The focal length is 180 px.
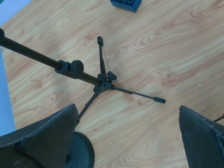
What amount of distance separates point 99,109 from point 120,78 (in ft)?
0.27

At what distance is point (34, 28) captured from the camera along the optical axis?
547 mm

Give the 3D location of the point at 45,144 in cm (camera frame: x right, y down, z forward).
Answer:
(-3.4, 3.1, 9.5)

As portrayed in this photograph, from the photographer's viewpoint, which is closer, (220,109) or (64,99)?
(220,109)

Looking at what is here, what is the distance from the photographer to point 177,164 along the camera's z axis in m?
0.30

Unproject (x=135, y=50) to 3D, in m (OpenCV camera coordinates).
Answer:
(0.051, -0.073, 0.384)

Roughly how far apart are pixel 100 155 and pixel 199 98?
8.87 inches

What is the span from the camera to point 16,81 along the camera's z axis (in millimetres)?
534

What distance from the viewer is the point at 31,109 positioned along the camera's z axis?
484 mm

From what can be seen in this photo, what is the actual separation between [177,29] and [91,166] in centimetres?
32.9

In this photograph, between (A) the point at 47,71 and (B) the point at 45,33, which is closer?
(A) the point at 47,71

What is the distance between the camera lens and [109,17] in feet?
1.42

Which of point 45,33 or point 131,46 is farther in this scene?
point 45,33

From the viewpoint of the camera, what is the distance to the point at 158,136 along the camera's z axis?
0.32 m

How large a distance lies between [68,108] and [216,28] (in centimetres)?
31.6

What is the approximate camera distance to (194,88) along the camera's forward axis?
313 mm

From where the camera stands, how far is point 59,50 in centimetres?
48.4

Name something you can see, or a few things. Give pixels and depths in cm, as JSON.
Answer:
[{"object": "tripod stand", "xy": [103, 80], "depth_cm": 35.0}]
